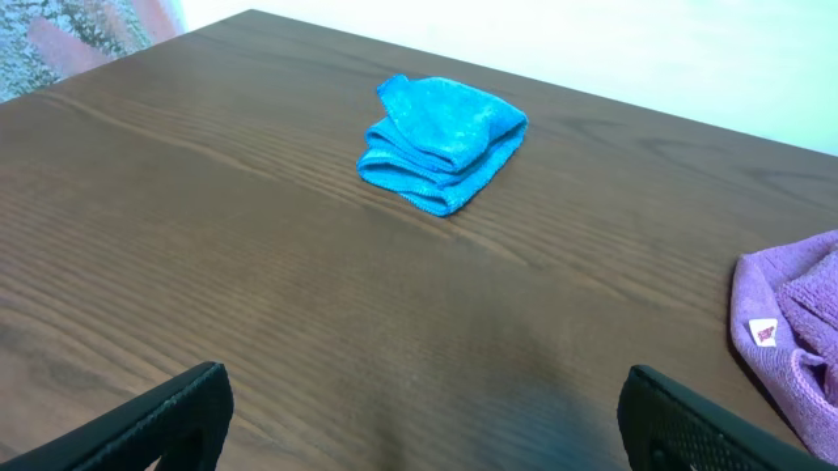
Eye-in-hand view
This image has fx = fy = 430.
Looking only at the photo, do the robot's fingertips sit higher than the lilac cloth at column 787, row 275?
No
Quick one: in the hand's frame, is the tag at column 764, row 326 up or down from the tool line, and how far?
Down by 0.110m
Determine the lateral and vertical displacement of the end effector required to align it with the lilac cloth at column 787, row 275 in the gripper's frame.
Right by 0.290m, down by 0.102m
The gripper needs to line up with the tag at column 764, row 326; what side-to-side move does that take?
Right by 0.235m
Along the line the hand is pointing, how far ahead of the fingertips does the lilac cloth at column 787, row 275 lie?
About 0.216m
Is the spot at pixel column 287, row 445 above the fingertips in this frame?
No
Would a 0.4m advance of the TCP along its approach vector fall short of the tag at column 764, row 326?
No
